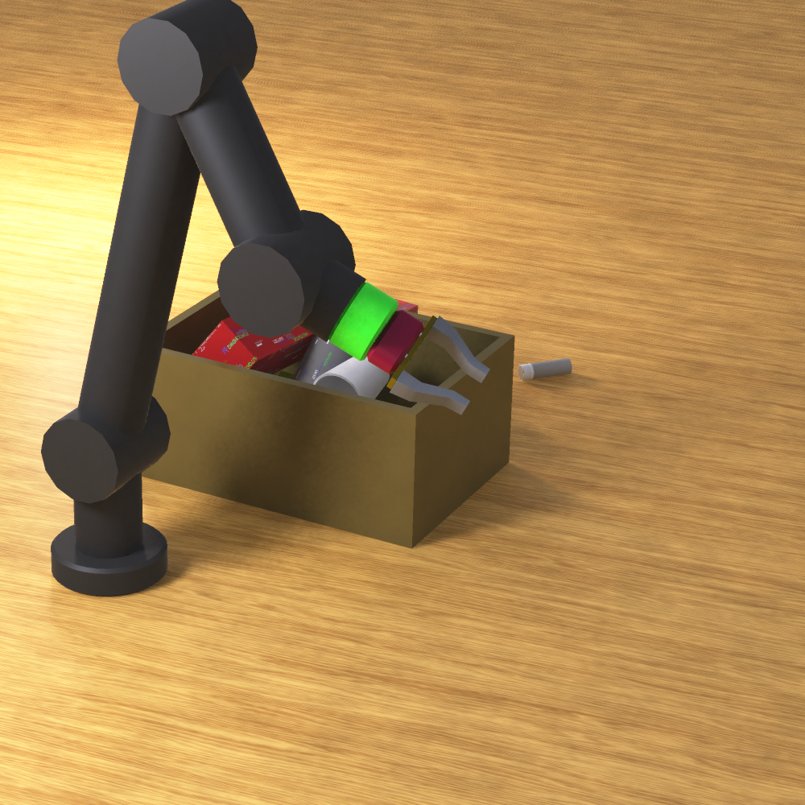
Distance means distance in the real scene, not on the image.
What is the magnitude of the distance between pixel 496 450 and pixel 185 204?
63.7 centimetres

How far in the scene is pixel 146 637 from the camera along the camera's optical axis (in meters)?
2.714

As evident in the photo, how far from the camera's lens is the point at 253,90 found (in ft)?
14.536

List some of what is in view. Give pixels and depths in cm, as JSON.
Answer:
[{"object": "battery", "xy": [544, 369], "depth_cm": 334.0}]

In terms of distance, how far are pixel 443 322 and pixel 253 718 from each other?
17.55 inches

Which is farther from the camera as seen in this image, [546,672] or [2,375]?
[2,375]

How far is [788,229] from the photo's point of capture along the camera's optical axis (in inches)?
152.62

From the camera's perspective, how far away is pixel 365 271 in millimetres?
3677

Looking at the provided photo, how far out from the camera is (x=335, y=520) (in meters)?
2.947

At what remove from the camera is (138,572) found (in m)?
2.788

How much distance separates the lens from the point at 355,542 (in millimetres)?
2921

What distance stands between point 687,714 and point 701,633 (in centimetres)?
17.0

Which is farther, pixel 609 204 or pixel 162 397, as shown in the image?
pixel 609 204

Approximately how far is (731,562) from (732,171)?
1.339 meters

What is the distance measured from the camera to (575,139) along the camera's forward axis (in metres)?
4.233

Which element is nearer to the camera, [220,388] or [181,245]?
[181,245]

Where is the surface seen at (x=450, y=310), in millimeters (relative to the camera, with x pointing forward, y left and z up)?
(3553, -67, 129)

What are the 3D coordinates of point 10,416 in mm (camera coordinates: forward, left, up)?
(3204, 495, -18)
